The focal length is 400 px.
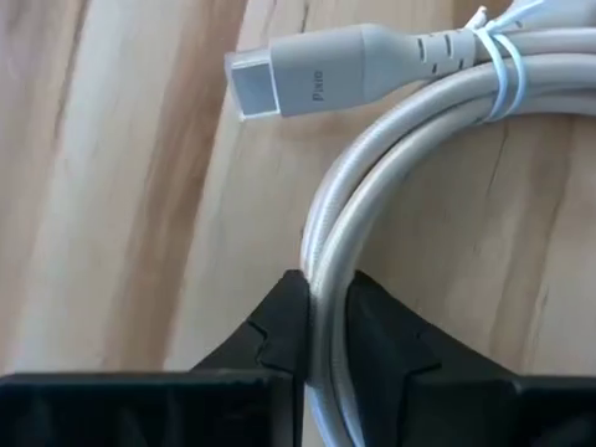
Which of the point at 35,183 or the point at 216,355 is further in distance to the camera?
the point at 35,183

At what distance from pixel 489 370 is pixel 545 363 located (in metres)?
0.073

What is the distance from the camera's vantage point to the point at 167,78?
0.115 metres

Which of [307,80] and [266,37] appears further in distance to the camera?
[266,37]

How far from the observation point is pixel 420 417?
0.054 meters

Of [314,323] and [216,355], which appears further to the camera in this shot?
[314,323]

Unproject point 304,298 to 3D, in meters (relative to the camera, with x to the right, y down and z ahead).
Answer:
(0.001, 0.016, 0.088)

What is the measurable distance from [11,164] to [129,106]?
3.8 centimetres

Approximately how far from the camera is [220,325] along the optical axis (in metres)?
0.113

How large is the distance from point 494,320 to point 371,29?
85 mm

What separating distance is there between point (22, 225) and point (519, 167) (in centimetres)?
14.4

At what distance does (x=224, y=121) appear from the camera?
11.5 centimetres

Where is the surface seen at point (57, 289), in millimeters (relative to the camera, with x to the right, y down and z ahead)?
(-68, 19, 111)

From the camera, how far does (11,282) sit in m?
0.111

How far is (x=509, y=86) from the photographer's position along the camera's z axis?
0.312 feet

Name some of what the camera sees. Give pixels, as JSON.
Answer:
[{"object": "white tie", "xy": [502, 68]}]

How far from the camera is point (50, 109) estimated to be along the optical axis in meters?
0.114

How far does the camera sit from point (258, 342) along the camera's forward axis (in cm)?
6.7
